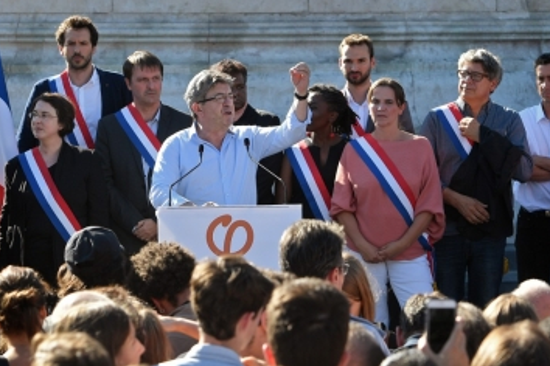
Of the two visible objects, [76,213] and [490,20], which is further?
[490,20]

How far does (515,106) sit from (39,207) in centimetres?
574

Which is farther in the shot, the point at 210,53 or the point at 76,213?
the point at 210,53

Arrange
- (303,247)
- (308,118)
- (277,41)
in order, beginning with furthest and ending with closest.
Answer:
(277,41) → (308,118) → (303,247)

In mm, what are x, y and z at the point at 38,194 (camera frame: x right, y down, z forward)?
(-1389, 68, 15658)

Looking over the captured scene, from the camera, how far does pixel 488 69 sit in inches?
637

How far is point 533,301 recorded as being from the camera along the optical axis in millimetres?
10019

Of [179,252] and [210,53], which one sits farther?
[210,53]

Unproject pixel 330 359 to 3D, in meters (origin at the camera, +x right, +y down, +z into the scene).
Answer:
(0.15, 0.49, 7.47)

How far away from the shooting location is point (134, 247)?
16.1 m

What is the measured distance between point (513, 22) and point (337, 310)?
43.9 ft

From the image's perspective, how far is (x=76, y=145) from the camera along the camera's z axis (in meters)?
17.0

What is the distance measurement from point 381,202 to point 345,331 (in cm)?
769

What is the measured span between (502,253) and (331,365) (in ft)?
28.7

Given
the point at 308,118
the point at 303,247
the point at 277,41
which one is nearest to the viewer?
the point at 303,247

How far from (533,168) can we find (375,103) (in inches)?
72.6

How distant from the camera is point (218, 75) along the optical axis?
48.7 ft

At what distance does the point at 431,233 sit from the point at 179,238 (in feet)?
7.32

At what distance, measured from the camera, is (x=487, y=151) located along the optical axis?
52.5 feet

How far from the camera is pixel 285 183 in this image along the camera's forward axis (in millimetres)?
15680

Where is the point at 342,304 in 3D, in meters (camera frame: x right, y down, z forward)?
(0.19, 0.35, 7.59)

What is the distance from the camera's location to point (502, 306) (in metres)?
9.15

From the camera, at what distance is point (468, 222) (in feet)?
52.4
